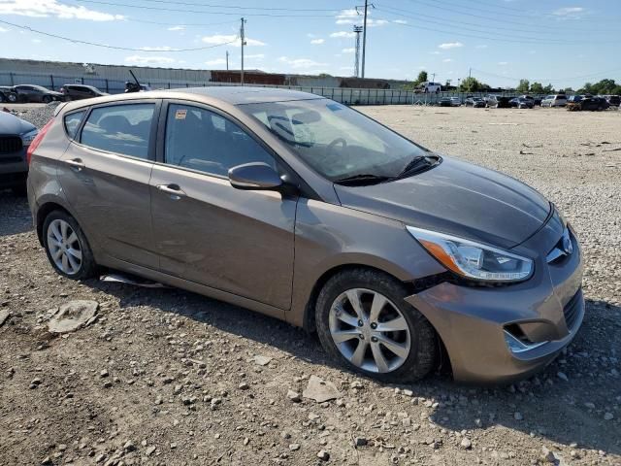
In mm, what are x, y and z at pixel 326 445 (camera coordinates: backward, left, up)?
(-2541, -81, -1078)

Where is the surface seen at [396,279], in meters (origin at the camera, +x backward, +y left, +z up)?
(-2.79, -0.48, -0.26)

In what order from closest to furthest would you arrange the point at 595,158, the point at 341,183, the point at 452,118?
the point at 341,183
the point at 595,158
the point at 452,118

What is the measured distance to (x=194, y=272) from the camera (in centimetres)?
364

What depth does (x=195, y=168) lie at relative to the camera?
140 inches

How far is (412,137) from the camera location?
16812mm

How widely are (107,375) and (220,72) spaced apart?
7391 centimetres

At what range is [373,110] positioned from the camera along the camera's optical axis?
1750 inches

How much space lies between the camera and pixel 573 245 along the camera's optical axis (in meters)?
3.27

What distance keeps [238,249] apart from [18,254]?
327 centimetres

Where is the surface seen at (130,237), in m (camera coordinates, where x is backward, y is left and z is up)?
(-3.94, 1.42, -0.03)

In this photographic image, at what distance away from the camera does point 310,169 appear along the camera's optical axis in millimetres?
3139

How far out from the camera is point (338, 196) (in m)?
3.00

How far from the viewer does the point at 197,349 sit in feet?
11.3

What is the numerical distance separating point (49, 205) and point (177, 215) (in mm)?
1693

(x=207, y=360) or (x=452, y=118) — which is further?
(x=452, y=118)

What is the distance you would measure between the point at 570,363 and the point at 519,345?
2.53 feet

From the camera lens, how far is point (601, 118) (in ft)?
104

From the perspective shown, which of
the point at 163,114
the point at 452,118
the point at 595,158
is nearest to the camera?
the point at 163,114

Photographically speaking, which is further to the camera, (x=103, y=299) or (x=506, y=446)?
(x=103, y=299)

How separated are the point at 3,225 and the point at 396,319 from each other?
5.61 metres

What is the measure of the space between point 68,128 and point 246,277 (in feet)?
7.83

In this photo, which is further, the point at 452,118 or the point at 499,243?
the point at 452,118
